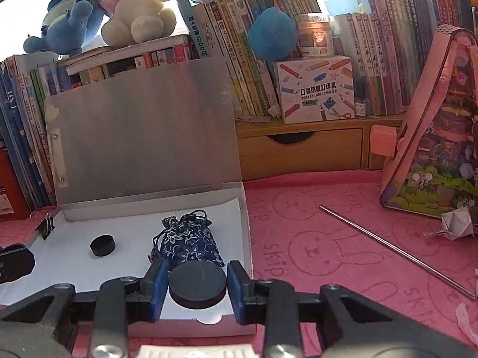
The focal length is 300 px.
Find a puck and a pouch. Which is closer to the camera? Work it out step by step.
Puck: at (103, 245), depth ≈ 37.7 cm
Pouch: at (190, 241), depth ≈ 32.3 cm
Depths: 32.3 < 37.7
Closer: pouch
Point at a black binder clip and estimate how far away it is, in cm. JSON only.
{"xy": [48, 225], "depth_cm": 42.0}
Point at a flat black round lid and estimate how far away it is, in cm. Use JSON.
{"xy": [197, 280], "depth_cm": 14.0}
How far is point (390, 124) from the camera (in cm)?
39.6
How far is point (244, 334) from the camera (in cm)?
23.7
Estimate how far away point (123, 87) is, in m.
0.434
